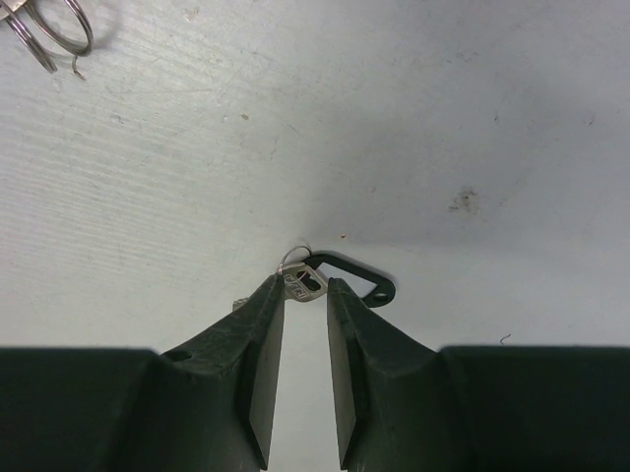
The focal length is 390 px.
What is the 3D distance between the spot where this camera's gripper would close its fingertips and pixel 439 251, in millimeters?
65

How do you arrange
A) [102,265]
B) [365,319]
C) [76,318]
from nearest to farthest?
[365,319] < [102,265] < [76,318]

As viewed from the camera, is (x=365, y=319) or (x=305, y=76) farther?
(x=305, y=76)

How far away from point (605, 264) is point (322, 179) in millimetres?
139

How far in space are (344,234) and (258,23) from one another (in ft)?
0.28

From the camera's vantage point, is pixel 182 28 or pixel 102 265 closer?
pixel 182 28

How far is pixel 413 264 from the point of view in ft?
0.58

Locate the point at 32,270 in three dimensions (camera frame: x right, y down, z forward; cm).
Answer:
(-13.4, 1.7, 18.3)

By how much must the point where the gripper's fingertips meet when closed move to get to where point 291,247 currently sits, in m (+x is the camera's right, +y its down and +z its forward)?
(-0.006, -0.013, 0.023)

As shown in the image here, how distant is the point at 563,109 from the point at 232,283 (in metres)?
0.15

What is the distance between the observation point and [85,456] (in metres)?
0.03

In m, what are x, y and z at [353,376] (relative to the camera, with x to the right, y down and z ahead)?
(0.007, 0.025, 0.068)

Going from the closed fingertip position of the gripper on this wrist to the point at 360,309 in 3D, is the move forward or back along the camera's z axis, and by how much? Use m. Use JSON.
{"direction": "back", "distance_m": 0.044}

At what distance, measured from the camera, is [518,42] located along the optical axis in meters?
0.12

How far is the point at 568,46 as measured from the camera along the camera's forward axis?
0.12 meters

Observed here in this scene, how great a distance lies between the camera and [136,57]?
0.12 m

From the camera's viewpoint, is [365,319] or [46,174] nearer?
[365,319]

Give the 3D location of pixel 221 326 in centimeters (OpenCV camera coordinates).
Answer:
(-2.2, 2.2, 9.2)

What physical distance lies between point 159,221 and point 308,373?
134mm

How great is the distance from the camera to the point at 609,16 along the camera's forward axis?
0.369 ft

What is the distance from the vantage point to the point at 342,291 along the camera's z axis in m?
0.12

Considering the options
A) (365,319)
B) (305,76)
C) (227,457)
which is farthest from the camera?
(305,76)

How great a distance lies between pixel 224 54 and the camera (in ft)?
0.39

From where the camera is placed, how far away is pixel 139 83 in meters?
0.13

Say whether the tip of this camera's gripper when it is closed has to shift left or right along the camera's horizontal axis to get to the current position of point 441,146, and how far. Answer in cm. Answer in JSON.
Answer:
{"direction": "right", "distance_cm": 4.9}

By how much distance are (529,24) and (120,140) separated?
0.456 ft

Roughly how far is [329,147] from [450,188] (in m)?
0.05
